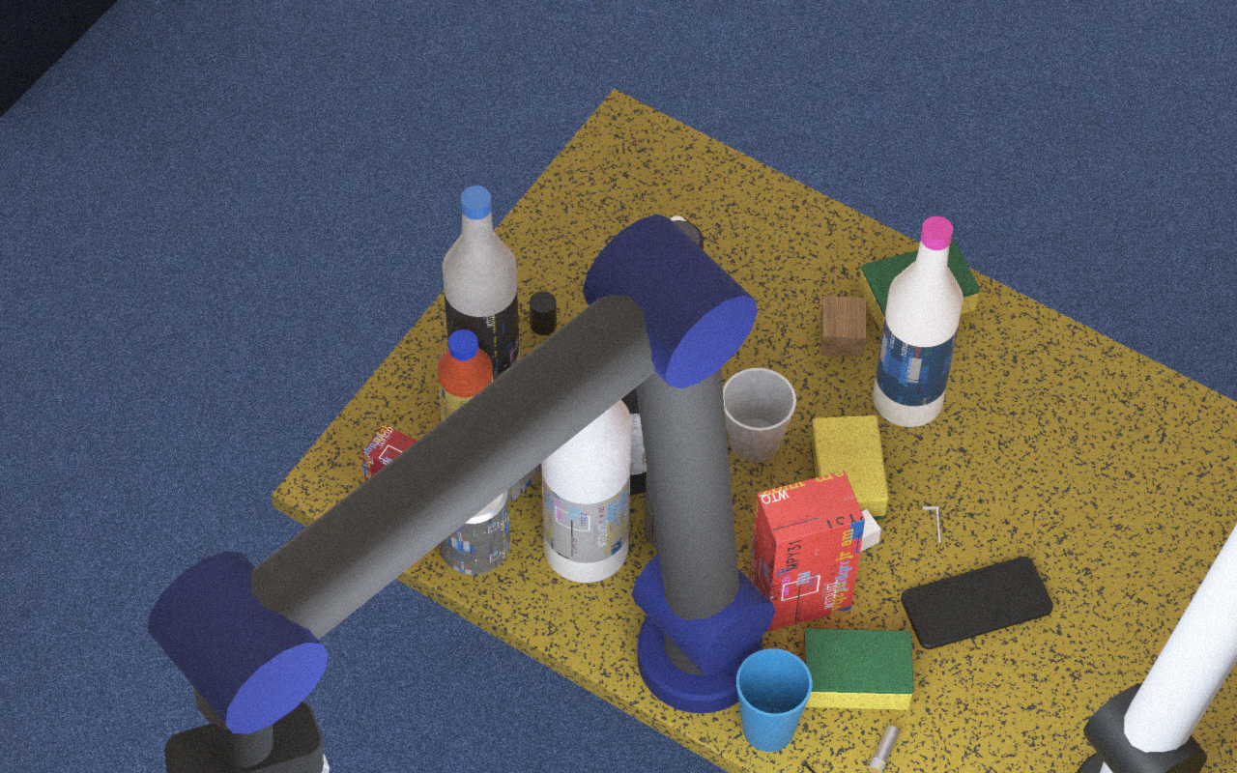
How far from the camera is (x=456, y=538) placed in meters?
2.80

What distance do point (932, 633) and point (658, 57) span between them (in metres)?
1.59

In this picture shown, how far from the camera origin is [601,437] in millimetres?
2654

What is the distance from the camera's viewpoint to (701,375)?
2.23 m

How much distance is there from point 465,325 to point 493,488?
2.394 ft

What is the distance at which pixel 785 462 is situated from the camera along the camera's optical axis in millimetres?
2940

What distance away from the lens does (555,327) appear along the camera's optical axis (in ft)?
9.94

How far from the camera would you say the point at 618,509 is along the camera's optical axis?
9.064 ft

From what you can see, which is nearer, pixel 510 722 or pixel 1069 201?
pixel 510 722

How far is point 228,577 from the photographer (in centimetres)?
212.0

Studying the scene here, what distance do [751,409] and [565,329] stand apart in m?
0.79

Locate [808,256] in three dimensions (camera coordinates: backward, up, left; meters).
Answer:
(-3.092, 0.145, -0.212)

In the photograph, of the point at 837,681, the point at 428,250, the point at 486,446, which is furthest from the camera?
the point at 428,250

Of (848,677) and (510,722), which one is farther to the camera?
(510,722)

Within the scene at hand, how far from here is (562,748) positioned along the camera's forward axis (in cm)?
354.7

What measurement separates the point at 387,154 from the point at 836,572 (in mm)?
1528

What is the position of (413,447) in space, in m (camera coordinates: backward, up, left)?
(-2.166, -0.048, 0.160)

